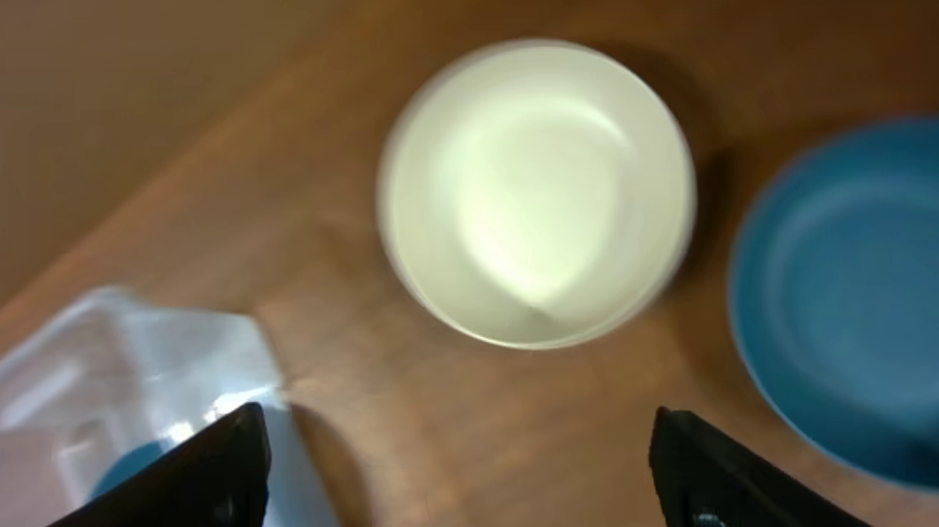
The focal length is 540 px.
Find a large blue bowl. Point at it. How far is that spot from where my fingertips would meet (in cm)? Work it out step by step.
Where the fingertips would meet: at (472, 430), depth ≈ 9.5 cm
Large blue bowl: at (869, 292), depth ≈ 33.3 cm
Forward = object depth - fingertip depth = 33.3 - 9.5 = 23.8 cm
Right of the fingertips ≈ 24.6 cm
Down from the fingertips ≈ 0.3 cm
Total distance = √(forward² + right² + down²) = √(23.8² + 24.6² + 0.3²) = 34.2 cm
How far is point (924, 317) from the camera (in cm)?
32.4
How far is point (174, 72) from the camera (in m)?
0.415
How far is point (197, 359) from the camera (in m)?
0.460
